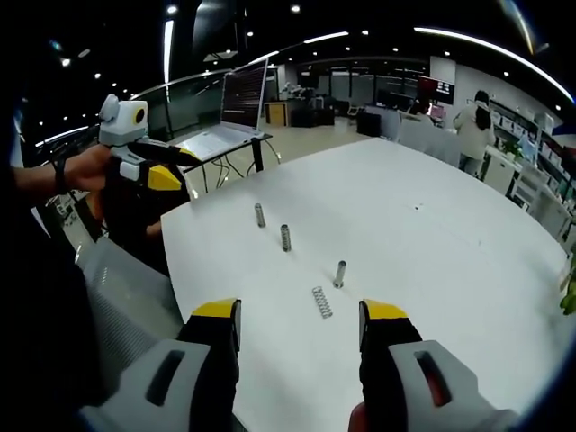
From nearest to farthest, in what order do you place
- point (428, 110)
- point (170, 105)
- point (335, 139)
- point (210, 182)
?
point (428, 110)
point (210, 182)
point (335, 139)
point (170, 105)

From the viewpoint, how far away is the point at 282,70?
458.4 centimetres

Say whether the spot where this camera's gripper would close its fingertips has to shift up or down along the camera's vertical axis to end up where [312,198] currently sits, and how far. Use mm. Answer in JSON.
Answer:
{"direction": "up", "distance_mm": 119}

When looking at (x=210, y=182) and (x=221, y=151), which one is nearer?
(x=221, y=151)

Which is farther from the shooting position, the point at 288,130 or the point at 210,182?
the point at 288,130

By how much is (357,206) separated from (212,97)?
6.030 m

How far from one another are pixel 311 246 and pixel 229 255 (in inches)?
6.55

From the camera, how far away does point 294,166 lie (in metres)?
0.688

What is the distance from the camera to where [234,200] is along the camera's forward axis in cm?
52.4

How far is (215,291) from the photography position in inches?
11.63

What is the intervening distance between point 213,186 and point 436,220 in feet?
7.872

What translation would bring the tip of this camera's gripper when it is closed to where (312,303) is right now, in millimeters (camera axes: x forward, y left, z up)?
(148, -23, -67)

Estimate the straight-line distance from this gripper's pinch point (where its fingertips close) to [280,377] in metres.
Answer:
0.155

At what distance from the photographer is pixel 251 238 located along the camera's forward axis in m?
0.398

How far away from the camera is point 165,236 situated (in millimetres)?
417

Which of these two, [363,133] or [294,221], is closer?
[294,221]

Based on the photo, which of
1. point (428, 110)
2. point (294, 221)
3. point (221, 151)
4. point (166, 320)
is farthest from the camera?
point (428, 110)

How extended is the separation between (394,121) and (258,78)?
4.480 m

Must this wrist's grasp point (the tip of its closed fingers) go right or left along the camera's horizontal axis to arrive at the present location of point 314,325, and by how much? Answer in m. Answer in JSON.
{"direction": "right", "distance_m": 0.024}

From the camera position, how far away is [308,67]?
446.0 centimetres

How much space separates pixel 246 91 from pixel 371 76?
5540mm

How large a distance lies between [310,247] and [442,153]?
1.153 m

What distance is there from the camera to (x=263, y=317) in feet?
0.847

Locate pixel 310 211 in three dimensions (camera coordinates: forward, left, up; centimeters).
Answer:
(45.9, -3.8, 2.0)

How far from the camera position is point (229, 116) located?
0.640 metres

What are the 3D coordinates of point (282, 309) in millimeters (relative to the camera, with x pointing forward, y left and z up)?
(269, 20, -136)

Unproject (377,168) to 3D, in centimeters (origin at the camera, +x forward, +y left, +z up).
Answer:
(65.0, -30.8, 19.3)
